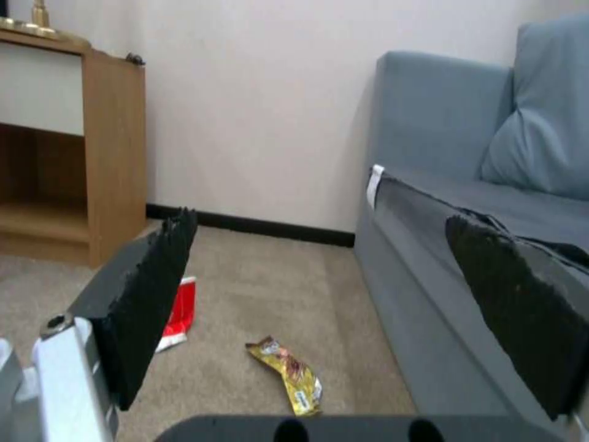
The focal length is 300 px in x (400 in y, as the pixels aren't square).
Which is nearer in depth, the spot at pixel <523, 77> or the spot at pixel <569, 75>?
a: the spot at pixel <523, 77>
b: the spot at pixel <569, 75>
b

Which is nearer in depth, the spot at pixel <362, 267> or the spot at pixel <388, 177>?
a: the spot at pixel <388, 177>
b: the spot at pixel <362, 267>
a

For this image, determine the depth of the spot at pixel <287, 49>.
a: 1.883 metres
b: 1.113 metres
b

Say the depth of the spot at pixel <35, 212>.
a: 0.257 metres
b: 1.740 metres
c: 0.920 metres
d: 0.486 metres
c

